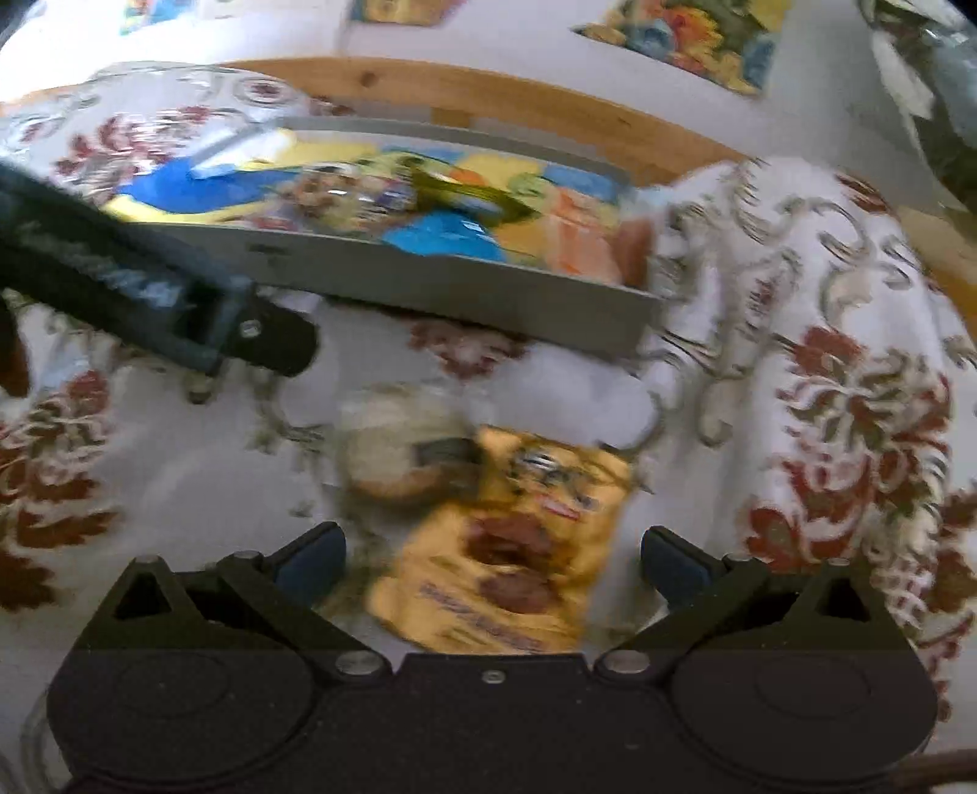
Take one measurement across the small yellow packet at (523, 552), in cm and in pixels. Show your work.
Actual size ≈ 5.8 cm
Edges: (426, 519), (597, 577)
Size in pixels = √((597 - 426)² + (577 - 519)²) = 181 px
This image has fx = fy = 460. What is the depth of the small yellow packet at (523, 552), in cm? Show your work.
Depth = focal length × actual size / size in pixels = 460 × 5.8 / 181 = 14.7 cm
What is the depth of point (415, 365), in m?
0.20
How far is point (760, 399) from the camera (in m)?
0.15
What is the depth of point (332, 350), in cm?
19.9
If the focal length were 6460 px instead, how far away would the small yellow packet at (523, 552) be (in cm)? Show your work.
Depth = focal length × actual size / size in pixels = 6460 × 5.8 / 181 = 207.0 cm
